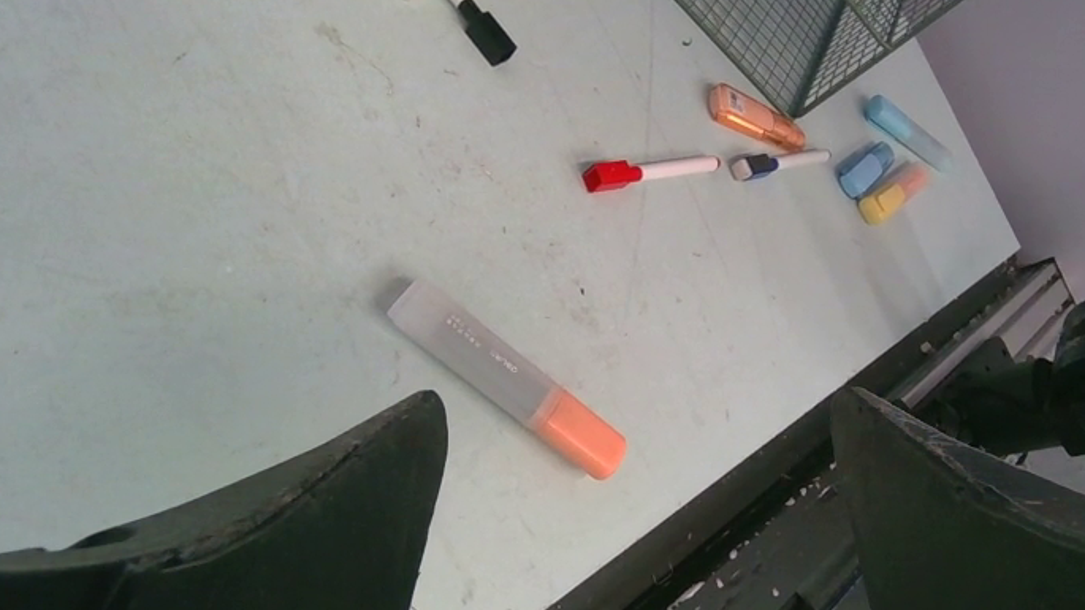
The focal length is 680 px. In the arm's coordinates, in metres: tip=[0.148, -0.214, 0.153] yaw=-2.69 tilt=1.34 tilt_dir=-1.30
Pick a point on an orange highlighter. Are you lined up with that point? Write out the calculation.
Orange highlighter: at (430, 317)
Where the gripper would land if lowered straight down: (407, 493)
Error right in the image ≈ -0.004 m
Error up in the image ≈ 0.068 m
Image right, in the arm's axes = (cos(yaw), sin(yaw)) = (cos(-2.69), sin(-2.69)) = (-0.900, -0.436)
Image up, in the arm's axes = (-sin(yaw), cos(yaw)) = (0.436, -0.900)
Move = error right × image right + error up × image up = -0.004 × (-0.900, -0.436) + 0.068 × (0.436, -0.900) = (0.033, -0.059) m
New position = tip + move = (0.148, -0.214) + (0.033, -0.059) = (0.181, -0.273) m
Distance to move = √(0.033² + (-0.059)²) = 0.068 m
Lined up (within 0.02 m)? 0.068 ≥ 0.02, so no
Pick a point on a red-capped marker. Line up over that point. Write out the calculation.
Red-capped marker: at (612, 175)
Where the gripper would land if lowered straight down: (407, 493)
Error right in the image ≈ 0.082 m
Error up in the image ≈ 0.171 m
Image right, in the arm's axes = (cos(yaw), sin(yaw)) = (cos(-2.69), sin(-2.69)) = (-0.900, -0.436)
Image up, in the arm's axes = (-sin(yaw), cos(yaw)) = (0.436, -0.900)
Move = error right × image right + error up × image up = 0.082 × (-0.900, -0.436) + 0.171 × (0.436, -0.900) = (0.001, -0.190) m
New position = tip + move = (0.148, -0.214) + (0.001, -0.190) = (0.149, -0.404) m
Distance to move = √(0.001² + (-0.190)²) = 0.190 m
Lined up before the move (within 0.02 m)? 0.190 ≥ 0.02, so no
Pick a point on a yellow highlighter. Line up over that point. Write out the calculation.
Yellow highlighter: at (878, 206)
Where the gripper would land if lowered straight down: (407, 493)
Error right in the image ≈ 0.322 m
Error up in the image ≈ 0.240 m
Image right, in the arm's axes = (cos(yaw), sin(yaw)) = (cos(-2.69), sin(-2.69)) = (-0.900, -0.436)
Image up, in the arm's axes = (-sin(yaw), cos(yaw)) = (0.436, -0.900)
Move = error right × image right + error up × image up = 0.322 × (-0.900, -0.436) + 0.240 × (0.436, -0.900) = (-0.185, -0.356) m
New position = tip + move = (0.148, -0.214) + (-0.185, -0.356) = (-0.037, -0.570) m
Distance to move = √((-0.185)² + (-0.356)²) = 0.401 m
Lined up before the move (within 0.02 m)? 0.401 ≥ 0.02, so no
